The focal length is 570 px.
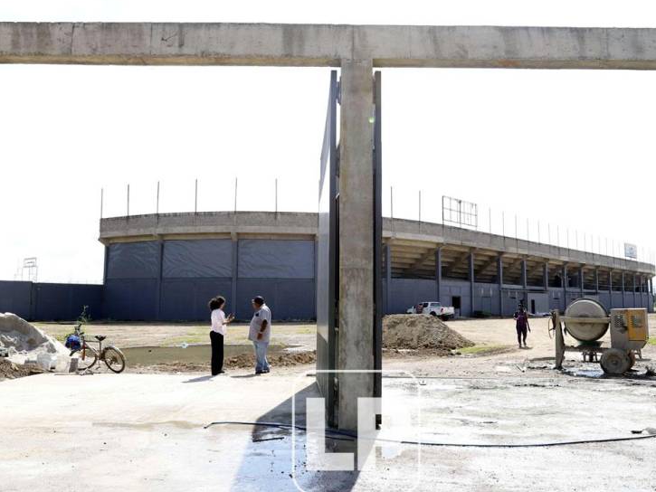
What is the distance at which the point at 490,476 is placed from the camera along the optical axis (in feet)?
16.6

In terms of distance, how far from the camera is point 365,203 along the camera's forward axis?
285 inches

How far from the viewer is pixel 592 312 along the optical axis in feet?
44.3

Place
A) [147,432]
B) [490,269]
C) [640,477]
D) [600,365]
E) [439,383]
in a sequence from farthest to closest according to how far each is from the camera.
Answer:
1. [490,269]
2. [600,365]
3. [439,383]
4. [147,432]
5. [640,477]

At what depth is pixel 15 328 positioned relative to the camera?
15503 mm

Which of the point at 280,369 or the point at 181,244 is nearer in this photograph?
the point at 280,369

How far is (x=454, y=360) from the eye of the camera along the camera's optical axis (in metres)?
17.8

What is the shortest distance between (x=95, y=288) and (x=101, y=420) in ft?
138

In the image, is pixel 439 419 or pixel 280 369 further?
pixel 280 369

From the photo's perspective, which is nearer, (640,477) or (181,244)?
(640,477)

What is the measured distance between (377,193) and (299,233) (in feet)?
114

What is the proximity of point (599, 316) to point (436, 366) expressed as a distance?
4437 millimetres

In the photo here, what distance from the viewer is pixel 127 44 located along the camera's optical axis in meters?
7.66

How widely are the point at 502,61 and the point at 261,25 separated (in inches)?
127

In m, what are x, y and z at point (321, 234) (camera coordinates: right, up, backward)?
(-0.11, 0.20, -10.06)

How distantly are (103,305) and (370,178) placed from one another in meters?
43.8

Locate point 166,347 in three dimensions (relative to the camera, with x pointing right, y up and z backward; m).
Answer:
(-6.18, -3.90, -22.17)

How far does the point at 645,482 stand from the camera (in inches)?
191

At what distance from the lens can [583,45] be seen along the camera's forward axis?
294 inches

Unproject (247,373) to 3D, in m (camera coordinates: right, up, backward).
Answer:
(-1.80, -2.87, -12.90)

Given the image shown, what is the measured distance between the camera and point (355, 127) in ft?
24.0

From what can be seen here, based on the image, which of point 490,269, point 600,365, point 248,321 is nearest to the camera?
point 600,365

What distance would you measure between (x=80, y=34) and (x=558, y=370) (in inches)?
481
